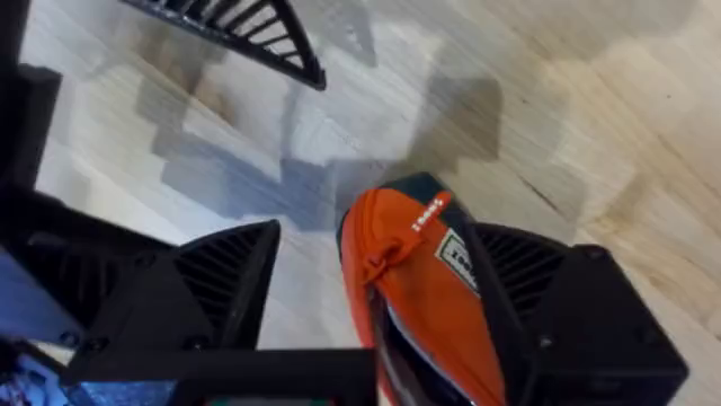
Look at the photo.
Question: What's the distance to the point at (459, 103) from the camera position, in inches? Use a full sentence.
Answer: From the viewpoint of this photo, the point at (459, 103) is 9.4 in away.

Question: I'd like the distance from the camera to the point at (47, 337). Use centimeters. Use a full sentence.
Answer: Seen from the camera, the point at (47, 337) lies at a depth of 16.2 cm.

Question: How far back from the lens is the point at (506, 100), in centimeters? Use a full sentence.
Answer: The camera sees the point at (506, 100) at a depth of 23.5 cm.

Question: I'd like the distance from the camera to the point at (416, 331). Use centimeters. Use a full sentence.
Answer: The point at (416, 331) appears at a camera distance of 17.5 cm.

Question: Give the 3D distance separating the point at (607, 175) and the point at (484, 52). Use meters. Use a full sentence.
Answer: A straight line from the point at (607, 175) to the point at (484, 52) would be 0.102 m long.

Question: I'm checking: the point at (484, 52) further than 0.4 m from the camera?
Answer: Nope

